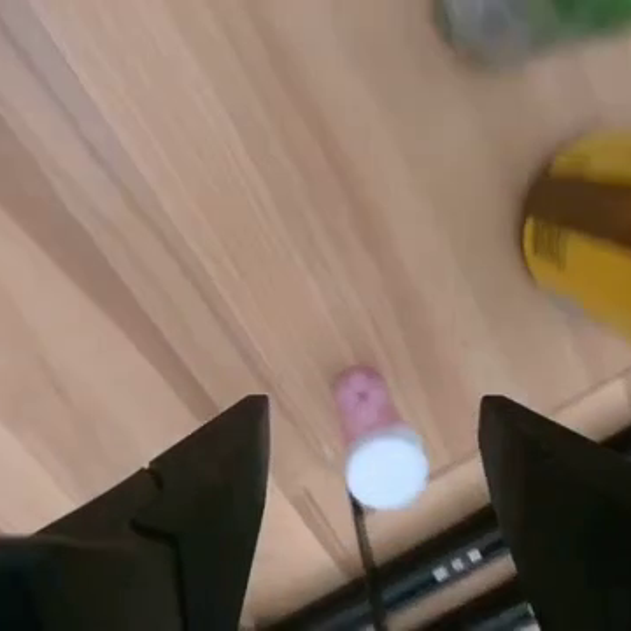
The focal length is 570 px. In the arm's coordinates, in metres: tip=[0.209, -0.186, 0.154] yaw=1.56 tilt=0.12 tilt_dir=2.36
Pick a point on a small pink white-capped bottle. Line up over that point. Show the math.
Small pink white-capped bottle: at (377, 451)
Where the gripper would land: (325, 285)
Error right in the picture ≈ 0.012 m
Error up in the picture ≈ -0.042 m
Picture right, in the arm's axes = (cos(yaw), sin(yaw)) = (cos(1.56), sin(1.56)) = (0.011, 1.000)
Picture up, in the arm's axes = (-sin(yaw), cos(yaw)) = (-1.000, 0.011)
Move = error right · picture right + error up · picture up = 0.012 · (0.011, 1.000) + (-0.042) · (-1.000, 0.011) = (0.042, 0.012) m
Target = tip + move = (0.209, -0.186) + (0.042, 0.012) = (0.251, -0.174) m
Length of the move = √(0.042² + 0.012²) = 0.044 m
Lined up before the move (within 0.02 m)? 0.044 ≥ 0.02, so no
